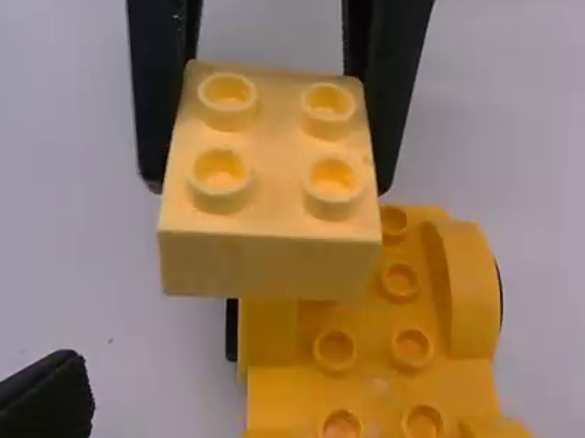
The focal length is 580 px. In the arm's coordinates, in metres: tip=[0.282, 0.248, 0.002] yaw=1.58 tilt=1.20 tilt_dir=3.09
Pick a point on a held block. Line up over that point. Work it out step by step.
Held block: pixel (269, 185)
Spot straight below the gripper: (352, 415)
Gap right in the image ≈ -0.018 m
Gap up in the image ≈ 0.018 m
Image right, in the arm's axes = (cos(yaw), sin(yaw)) = (cos(1.58), sin(1.58)) = (-0.009, 1.000)
Image up, in the arm's axes = (-sin(yaw), cos(yaw)) = (-1.000, -0.009)
Move = gap right × image right + gap up × image up = -0.018 × (-0.009, 1.000) + 0.018 × (-1.000, -0.009) = (-0.018, -0.018) m
Target = tip + move = (0.282, 0.248) + (-0.018, -0.018) = (0.264, 0.230) m
Distance to move = √((-0.018)² + (-0.018)²) = 0.025 m
Already lined up (within 0.02 m)? 0.025 ≥ 0.02, so no
